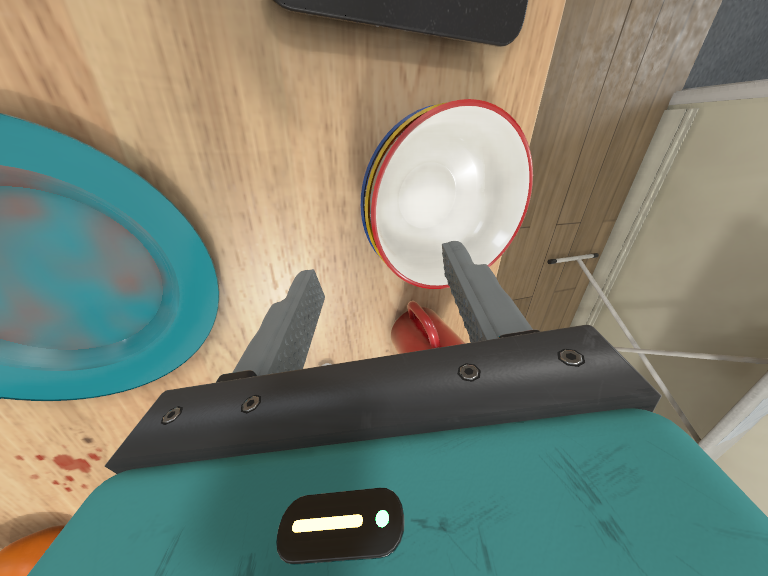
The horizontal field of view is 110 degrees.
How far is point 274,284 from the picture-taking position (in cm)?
29.2

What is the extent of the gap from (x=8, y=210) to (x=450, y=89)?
36.8 cm

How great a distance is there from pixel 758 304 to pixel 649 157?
2.678 ft

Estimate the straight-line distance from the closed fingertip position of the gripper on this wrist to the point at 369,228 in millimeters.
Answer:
79

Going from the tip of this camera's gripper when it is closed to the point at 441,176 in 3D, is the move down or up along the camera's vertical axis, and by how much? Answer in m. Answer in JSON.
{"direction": "up", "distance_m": 0.098}

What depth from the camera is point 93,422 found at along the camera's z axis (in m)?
0.295

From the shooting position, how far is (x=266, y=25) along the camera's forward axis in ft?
0.654

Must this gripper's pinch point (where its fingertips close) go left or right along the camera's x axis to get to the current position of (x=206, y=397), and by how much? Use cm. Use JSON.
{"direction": "left", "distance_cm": 4.2}

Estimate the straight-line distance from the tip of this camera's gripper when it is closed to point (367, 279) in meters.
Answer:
0.176

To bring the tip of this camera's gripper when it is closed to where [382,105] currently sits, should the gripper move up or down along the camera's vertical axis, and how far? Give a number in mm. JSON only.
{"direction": "up", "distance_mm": 158}

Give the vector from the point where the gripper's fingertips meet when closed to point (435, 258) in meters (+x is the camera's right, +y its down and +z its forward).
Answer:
(0.055, -0.021, 0.127)

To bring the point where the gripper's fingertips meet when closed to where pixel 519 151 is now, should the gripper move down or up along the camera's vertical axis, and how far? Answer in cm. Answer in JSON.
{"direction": "up", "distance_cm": 10.2}

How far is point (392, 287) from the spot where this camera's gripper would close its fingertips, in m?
0.194

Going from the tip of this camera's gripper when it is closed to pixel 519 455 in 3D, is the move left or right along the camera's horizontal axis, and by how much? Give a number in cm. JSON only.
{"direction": "right", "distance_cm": 2.3}

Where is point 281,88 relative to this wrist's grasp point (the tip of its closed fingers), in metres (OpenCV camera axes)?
(-0.081, -0.152, 0.066)

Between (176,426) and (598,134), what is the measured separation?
175.7 cm

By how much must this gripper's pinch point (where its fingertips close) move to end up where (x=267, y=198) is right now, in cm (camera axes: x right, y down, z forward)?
(-10.6, -7.4, 9.9)

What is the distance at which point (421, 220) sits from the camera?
274 mm

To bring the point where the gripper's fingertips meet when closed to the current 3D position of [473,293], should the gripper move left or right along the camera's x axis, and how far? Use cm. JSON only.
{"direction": "right", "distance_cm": 3.6}

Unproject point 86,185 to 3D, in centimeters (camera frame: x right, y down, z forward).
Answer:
(-21.4, -7.4, 19.4)
